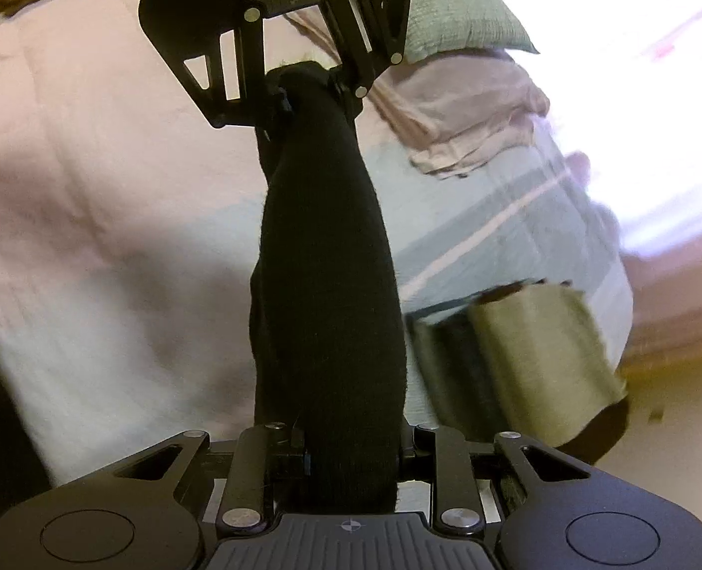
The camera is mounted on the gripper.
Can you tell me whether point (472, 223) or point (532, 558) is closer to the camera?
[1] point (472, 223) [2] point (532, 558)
[2] point (532, 558)
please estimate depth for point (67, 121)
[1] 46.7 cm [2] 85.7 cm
[1] 46.7 cm
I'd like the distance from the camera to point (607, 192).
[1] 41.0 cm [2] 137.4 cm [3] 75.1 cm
[2] 137.4 cm
